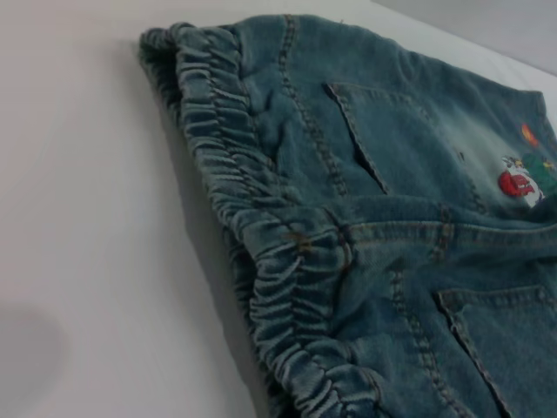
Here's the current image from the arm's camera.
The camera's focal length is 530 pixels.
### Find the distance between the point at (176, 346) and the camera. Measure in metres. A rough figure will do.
around 0.22 m

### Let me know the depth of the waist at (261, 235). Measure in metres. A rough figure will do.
around 0.23 m

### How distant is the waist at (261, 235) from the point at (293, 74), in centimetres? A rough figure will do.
around 17 cm

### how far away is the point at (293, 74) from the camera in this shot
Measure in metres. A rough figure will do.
around 0.35 m

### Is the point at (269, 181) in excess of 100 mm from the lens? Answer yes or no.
yes

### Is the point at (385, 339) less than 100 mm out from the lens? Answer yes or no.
no

